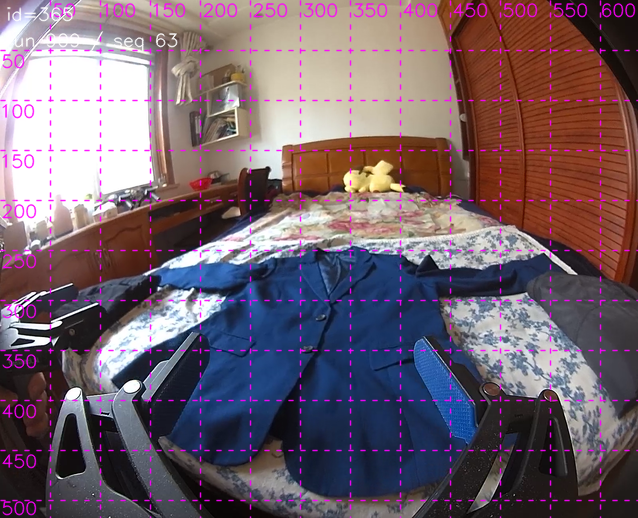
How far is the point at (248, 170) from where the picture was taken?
4.7 feet.

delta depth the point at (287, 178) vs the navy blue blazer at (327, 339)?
5.5 feet.

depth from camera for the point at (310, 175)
6.6 feet.

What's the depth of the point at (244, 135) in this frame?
6.6 feet.

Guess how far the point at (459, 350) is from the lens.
1.0 feet.

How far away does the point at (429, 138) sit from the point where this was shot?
5.6 feet.

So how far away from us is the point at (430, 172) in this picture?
5.7 feet.

